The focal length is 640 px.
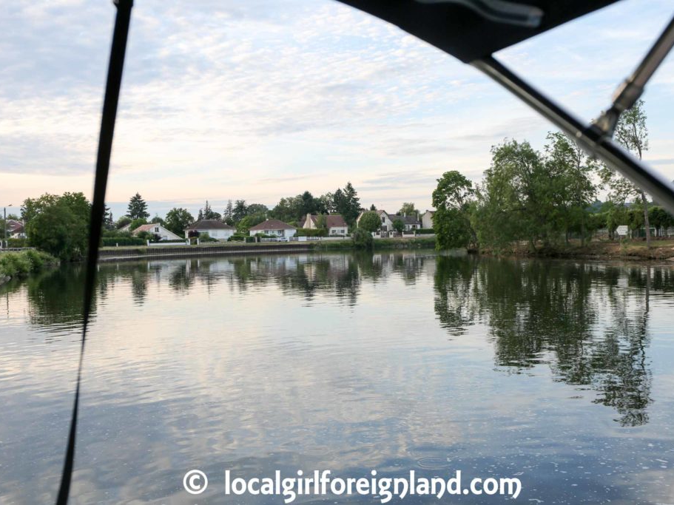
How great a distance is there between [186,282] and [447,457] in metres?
33.4

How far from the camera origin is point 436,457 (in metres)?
8.52

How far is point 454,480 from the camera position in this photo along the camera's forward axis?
786 cm

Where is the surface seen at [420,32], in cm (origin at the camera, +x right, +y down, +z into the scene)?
(24, -64, 183)

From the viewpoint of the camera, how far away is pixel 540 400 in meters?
10.9

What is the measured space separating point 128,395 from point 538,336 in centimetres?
1062

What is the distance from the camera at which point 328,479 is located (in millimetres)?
8012

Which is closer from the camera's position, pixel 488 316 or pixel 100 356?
pixel 100 356

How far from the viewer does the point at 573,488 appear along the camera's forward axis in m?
7.43

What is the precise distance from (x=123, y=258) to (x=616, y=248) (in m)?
57.0

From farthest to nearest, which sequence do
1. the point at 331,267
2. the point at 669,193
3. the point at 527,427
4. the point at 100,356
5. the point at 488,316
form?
the point at 331,267, the point at 488,316, the point at 100,356, the point at 527,427, the point at 669,193

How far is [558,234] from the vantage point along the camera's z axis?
57.0 metres

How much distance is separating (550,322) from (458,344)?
4.88 m

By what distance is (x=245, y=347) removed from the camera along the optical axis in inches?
654

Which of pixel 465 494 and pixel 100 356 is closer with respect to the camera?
pixel 465 494

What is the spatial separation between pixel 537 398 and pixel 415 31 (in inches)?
403

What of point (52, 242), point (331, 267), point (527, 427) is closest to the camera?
point (527, 427)

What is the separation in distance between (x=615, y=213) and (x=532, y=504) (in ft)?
172

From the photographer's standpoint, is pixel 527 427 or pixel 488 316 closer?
pixel 527 427

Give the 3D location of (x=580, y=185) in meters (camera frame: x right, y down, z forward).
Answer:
(21.57, -5.96, 55.87)

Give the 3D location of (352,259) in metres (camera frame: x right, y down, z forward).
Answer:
(1.68, 0.72, 68.42)

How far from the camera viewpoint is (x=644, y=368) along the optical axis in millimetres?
12975

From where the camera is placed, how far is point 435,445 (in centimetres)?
892
